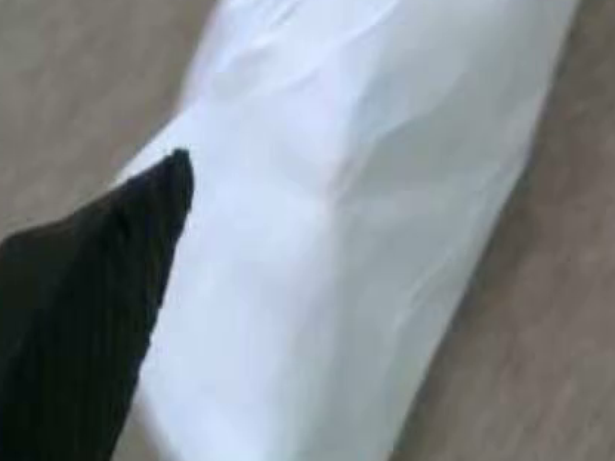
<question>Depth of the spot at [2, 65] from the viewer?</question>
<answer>around 0.233 m</answer>
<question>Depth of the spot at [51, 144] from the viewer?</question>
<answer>around 0.229 m</answer>
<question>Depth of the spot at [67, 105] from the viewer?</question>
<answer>around 0.224 m</answer>
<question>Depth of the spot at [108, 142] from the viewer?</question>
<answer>around 0.221 m</answer>
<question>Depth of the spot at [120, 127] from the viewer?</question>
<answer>around 0.219 m</answer>
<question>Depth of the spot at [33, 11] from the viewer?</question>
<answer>around 0.226 m</answer>
